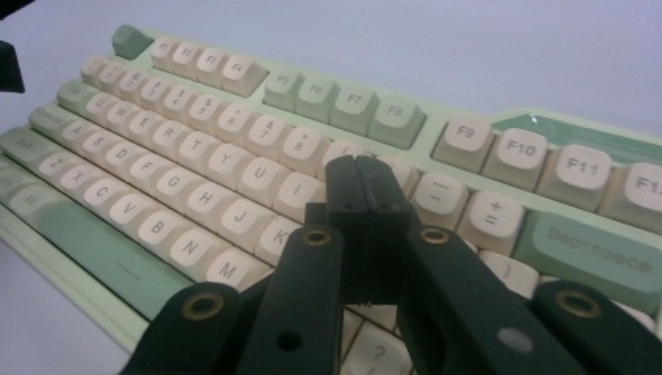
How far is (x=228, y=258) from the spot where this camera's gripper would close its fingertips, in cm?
4.9

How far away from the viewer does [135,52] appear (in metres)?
0.207

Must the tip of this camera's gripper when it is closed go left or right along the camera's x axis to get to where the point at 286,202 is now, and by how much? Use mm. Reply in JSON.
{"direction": "left", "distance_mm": 25}

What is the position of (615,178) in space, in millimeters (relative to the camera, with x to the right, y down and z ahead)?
(90, -3, 106)

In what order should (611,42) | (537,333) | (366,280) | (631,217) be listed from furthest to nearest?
(611,42) > (631,217) > (366,280) > (537,333)

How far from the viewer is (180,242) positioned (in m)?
0.126

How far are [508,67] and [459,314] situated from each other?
0.191m

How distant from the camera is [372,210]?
0.244 ft

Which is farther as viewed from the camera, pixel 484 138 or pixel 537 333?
pixel 484 138

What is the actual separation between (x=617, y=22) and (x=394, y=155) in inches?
7.27

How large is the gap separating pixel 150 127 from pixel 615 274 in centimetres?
18.9

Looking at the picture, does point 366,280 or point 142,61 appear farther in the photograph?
point 142,61

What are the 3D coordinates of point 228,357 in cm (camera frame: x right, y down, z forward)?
(-1.5, 2.5, 4.9)

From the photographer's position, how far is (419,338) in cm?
6.5

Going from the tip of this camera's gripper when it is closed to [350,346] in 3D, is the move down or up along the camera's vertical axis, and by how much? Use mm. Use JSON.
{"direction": "down", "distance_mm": 40}

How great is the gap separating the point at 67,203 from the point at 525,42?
261 mm

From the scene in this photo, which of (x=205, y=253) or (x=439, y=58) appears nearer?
(x=205, y=253)

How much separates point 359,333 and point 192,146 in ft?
0.351

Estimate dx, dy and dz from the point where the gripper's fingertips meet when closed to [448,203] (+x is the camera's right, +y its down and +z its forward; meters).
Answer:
(0.031, -0.001, 0.001)

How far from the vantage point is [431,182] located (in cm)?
11.8

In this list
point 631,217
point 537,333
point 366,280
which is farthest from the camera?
point 631,217

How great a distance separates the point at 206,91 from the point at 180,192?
0.064 metres

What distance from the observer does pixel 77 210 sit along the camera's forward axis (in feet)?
0.482

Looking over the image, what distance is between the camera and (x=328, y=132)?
0.483 feet

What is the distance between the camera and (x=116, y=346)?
0.136m

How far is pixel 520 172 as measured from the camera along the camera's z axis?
115 millimetres

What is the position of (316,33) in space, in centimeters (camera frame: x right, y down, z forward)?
(-1.0, -11.2, 24.6)
